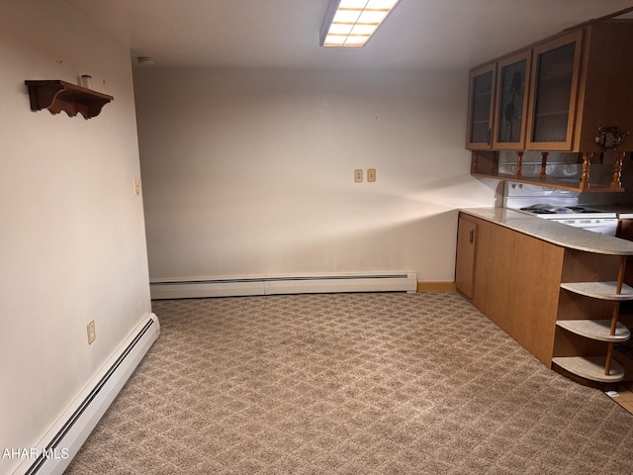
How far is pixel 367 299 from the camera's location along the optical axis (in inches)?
173

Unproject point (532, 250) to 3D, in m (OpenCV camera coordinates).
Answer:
(1.52, 0.09, 3.14)

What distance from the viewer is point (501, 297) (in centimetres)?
360

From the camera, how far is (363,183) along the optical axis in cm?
446

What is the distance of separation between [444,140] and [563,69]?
1.55 meters

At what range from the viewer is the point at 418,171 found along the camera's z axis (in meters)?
4.47

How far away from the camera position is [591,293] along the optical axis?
8.80 ft

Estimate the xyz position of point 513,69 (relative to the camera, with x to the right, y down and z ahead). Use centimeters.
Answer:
(155, -132, 350)

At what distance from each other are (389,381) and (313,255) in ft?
6.33

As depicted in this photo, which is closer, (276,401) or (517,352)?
(276,401)

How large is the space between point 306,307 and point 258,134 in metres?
1.71

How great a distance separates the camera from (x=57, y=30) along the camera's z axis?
85.7 inches

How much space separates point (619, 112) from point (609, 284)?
1083mm

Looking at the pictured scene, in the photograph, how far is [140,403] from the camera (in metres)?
2.61

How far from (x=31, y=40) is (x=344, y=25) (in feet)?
5.17

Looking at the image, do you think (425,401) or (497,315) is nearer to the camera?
(425,401)

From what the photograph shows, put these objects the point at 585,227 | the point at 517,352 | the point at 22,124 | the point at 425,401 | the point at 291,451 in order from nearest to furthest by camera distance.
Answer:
the point at 22,124
the point at 291,451
the point at 425,401
the point at 517,352
the point at 585,227

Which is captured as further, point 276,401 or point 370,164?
point 370,164

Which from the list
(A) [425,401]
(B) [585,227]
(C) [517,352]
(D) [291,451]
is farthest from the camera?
(B) [585,227]

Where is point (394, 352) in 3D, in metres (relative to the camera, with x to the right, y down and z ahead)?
(0.56, 0.83, 3.23)

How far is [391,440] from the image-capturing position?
226 centimetres

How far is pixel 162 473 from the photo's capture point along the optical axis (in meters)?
2.04

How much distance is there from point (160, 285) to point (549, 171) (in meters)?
3.94
